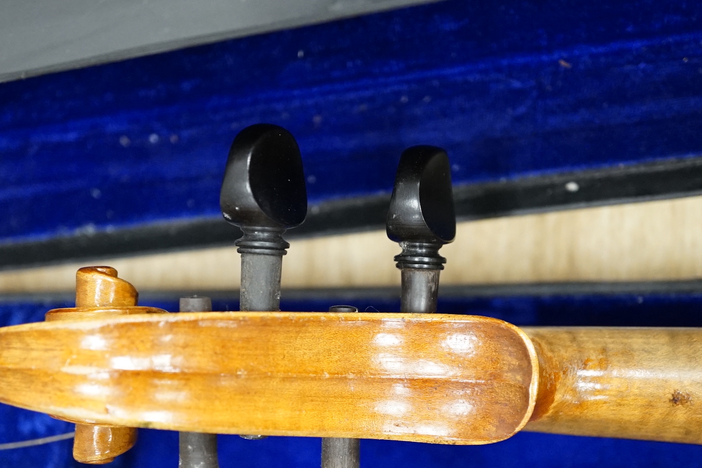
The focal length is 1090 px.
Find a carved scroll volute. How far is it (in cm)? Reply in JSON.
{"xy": [89, 307], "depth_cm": 22.2}
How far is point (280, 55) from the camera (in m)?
0.280
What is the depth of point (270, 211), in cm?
22.0
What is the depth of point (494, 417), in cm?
20.7
